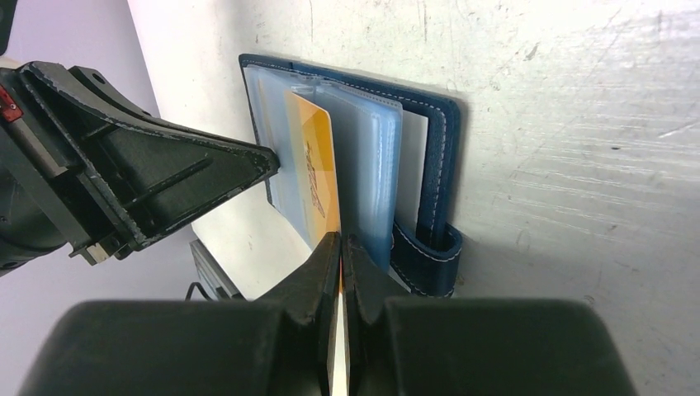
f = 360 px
The lateral offset of the wallet from the gripper fingertips is 31 millimetres to the right.
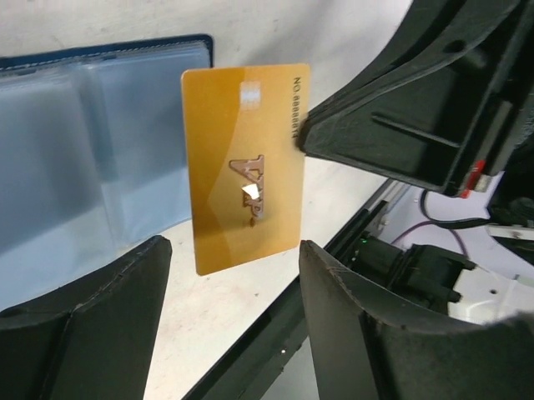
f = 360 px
The lateral offset of the tan-gold card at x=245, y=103 from the gripper fingertips is 5 millimetres to the right.
